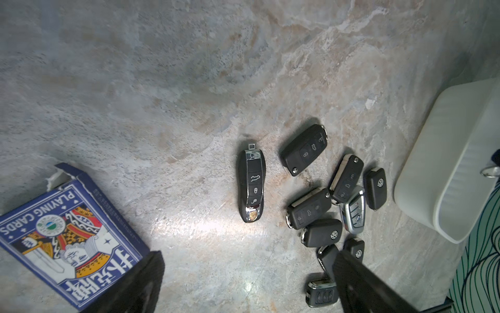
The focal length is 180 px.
Input: Suppose a sheet of paper hides the photo's left half. Would most of the blue playing-card box @ (68, 235) be hidden?
Output: Yes
Input: Suppose the lens faces north horizontally: is the blue playing-card box @ (68, 235) more to the east or west of the image centre?
Output: West
